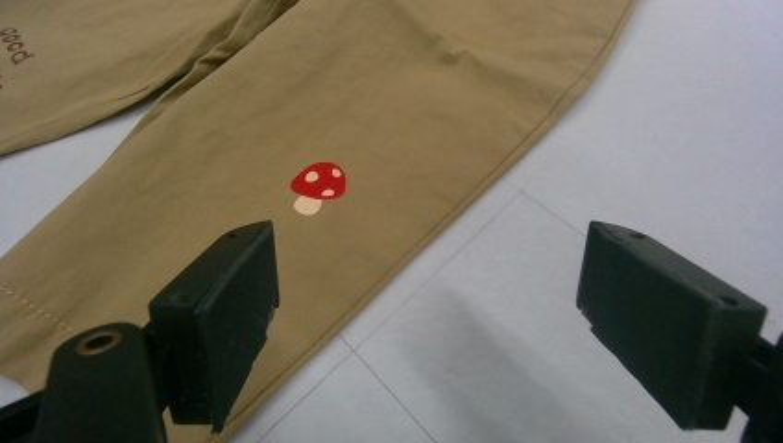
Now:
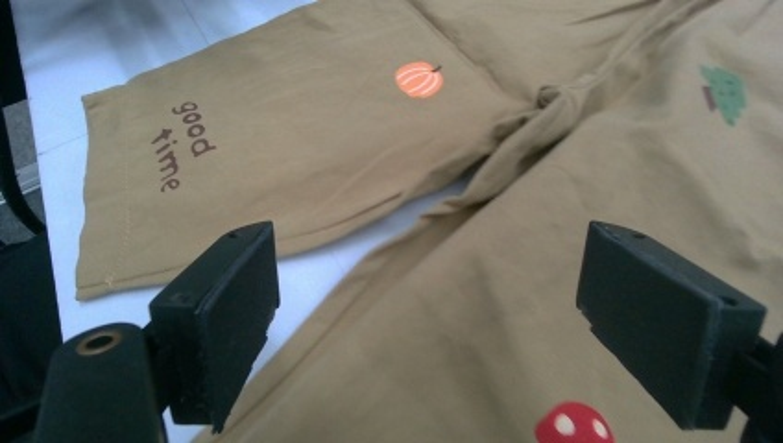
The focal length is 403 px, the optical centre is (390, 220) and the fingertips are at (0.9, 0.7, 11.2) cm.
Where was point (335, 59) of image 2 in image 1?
out of view
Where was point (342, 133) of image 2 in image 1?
[149, 29]
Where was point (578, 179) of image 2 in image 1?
[312, 13]
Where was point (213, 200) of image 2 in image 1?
[35, 92]
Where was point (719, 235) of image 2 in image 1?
[426, 42]
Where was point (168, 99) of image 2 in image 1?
out of view
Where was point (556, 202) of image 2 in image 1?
[297, 31]
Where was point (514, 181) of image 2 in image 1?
[268, 26]
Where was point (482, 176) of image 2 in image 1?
[241, 24]
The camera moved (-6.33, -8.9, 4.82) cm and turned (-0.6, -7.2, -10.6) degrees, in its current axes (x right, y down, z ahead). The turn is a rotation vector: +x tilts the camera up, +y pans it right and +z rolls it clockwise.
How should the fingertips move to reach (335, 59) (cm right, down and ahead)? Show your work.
Same point in image 1: out of view, so can't triangulate
Depth by eye ≈ 23.5 cm
Right of the camera = (x - centre x) × depth / focal length = (335 - 390) × 23.5 / 403 = -3.2 cm
Down from the camera = (y - centre y) × depth / focal length = (59 - 220) × 23.5 / 403 = -9.4 cm
From the fingertips = (right, down, depth) - fingertips = (-3.2, -9.4, 23.5) - (0.9, 0.7, 11.2) = (-4.1, -10.1, 12.3) cm
Would closing now pinch that exact spot? no
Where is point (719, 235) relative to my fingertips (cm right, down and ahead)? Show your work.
Same point in image 1: (426, 42)
Lens distortion: small
With the camera's turn undone = (426, 42) rotated by (0.6, 7.2, 10.6) degrees = (512, 47)
Shift in x = 512 - 719 = -207 px
Pixels from centre = 512 - 390 = 122 px
Depth = (focal length × move right - pixels from centre × move ahead) / shift = (403 × (-6.33) - 122 × 4.82) / (-207) = (-2550.99 - 588.04) / (-207) = -3139.03 / (-207) = 15.2 cm
Right of the camera = (x - centre x) × depth / focal length = (719 - 390) × 15.2 / 403 = 12.4 cm
Down from the camera = (y - centre y) × depth / focal length = (235 - 220) × 15.2 / 403 = 0.6 cm
From the fingertips = (right, down, depth) - fingertips = (12.4, 0.6, 15.2) - (0.9, 0.7, 11.2) = (11.5, -0.1, 4.0) cm
Would closing now pinch that exact spot? no
